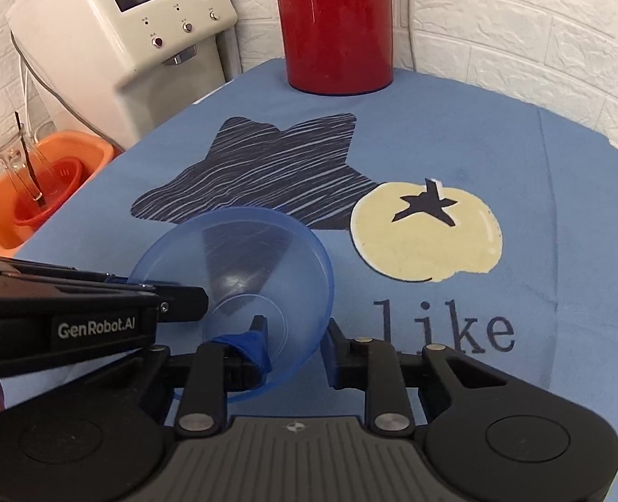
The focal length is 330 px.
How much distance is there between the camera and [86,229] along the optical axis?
0.24 metres

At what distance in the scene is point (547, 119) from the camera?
300 mm

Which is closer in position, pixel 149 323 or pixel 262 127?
pixel 149 323

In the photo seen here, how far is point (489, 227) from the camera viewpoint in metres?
0.21

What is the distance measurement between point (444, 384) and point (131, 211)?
0.844 ft

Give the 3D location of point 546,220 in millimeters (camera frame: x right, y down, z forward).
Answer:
(179, -22, 205)

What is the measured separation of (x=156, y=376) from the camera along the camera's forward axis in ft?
0.24

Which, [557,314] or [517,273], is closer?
[557,314]

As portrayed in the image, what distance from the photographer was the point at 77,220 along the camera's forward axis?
24.8 cm

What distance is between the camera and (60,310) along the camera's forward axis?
6.6 centimetres

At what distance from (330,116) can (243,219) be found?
0.21 metres

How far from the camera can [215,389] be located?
0.222 ft

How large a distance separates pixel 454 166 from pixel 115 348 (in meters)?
0.26

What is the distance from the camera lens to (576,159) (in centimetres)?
25.1

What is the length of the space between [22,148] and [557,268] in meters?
0.72

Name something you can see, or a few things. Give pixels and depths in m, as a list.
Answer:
- red thermos jug (336, 19): 0.288 m
- white appliance (132, 28): 0.299 m
- orange basin (92, 147): 0.484 m

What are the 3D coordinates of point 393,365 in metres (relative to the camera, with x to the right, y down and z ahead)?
(0.022, 0.029, 0.080)
